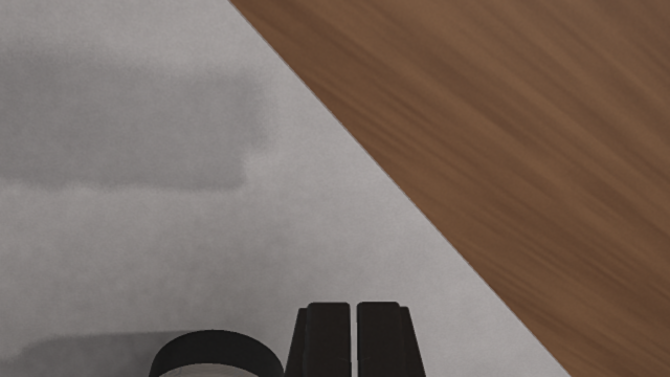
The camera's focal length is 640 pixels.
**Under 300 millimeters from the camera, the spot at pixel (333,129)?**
yes

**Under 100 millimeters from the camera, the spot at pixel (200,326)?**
no

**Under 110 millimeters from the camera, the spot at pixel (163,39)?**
no

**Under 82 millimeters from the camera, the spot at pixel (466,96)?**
no

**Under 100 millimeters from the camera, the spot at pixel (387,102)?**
no

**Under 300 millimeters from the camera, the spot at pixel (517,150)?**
yes

